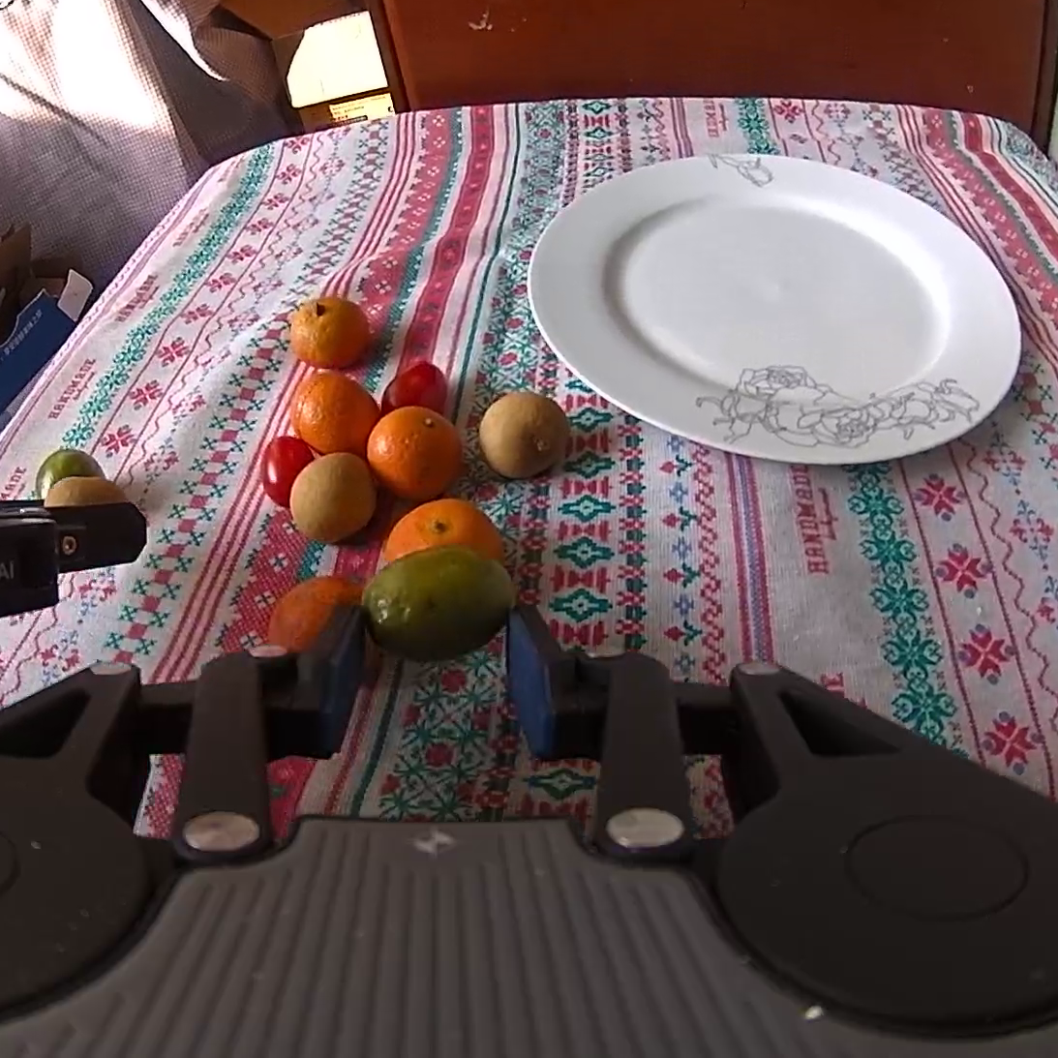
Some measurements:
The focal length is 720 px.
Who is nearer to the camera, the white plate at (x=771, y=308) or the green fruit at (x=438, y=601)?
the green fruit
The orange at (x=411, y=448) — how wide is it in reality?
0.030m
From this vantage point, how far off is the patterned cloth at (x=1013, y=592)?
0.156m
